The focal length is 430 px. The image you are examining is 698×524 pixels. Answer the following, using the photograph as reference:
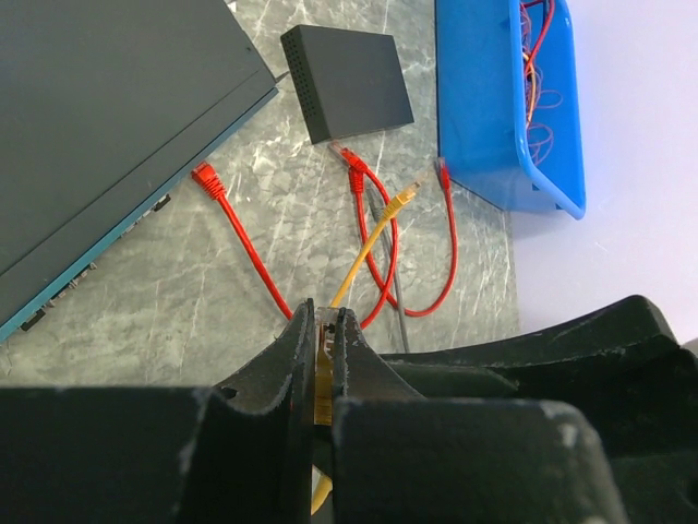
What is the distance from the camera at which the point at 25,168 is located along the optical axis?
0.636ft

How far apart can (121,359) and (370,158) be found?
0.318 meters

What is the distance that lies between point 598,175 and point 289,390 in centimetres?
80.6

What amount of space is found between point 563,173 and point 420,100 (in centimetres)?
31.6

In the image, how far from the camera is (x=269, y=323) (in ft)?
1.135

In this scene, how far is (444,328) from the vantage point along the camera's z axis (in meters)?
0.562

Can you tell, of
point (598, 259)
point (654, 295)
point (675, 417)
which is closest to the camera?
point (675, 417)

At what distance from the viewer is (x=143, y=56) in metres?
0.240

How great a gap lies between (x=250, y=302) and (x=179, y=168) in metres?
0.122

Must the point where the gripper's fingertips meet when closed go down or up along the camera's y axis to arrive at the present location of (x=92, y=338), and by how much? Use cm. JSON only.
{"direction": "down", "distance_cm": 2.6}

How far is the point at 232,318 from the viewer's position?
0.321m

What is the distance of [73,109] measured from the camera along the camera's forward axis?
211 mm

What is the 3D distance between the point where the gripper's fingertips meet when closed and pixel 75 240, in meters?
0.143

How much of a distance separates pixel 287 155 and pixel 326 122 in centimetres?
4.7

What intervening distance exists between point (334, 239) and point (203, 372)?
176 mm

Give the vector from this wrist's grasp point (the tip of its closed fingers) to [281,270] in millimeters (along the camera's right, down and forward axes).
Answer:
(-49, -13, 212)

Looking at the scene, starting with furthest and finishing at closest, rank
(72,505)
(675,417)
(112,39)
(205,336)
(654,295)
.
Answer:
(654,295)
(205,336)
(112,39)
(675,417)
(72,505)

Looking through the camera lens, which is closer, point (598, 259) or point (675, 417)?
point (675, 417)

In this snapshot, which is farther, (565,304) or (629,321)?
(565,304)

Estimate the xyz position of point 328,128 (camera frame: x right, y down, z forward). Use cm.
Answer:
(-1.7, -12.3, 38.5)

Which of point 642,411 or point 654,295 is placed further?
point 654,295

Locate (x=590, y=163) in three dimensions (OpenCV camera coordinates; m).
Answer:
(0.423, -0.177, 0.736)

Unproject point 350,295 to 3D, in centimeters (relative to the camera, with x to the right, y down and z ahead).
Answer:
(0.3, 3.0, 42.5)

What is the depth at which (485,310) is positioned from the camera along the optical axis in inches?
26.28

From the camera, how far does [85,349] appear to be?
244 millimetres

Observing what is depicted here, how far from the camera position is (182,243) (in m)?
0.295

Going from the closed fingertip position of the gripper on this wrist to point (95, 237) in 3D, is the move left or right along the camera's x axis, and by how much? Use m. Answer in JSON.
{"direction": "left", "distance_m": 0.121}
